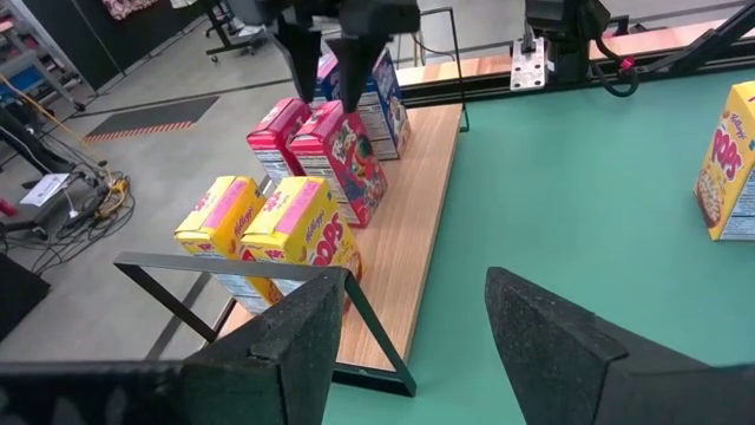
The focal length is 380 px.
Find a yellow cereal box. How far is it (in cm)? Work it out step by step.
Pixel: (724, 188)
Opposite edges: (724, 108), (724, 239)
Span in the image = 239 − 108 = 131 px
Real span ≈ 11.6 cm
Distance from the camera = focal length × real span / span in the image = 380 × 11.6 / 131 = 33.6 cm
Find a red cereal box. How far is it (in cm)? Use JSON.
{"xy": [332, 146], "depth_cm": 36.7}
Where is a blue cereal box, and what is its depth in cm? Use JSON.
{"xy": [381, 110], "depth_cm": 45.2}
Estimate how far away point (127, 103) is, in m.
3.972
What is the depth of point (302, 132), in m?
0.366
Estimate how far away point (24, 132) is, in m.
2.574
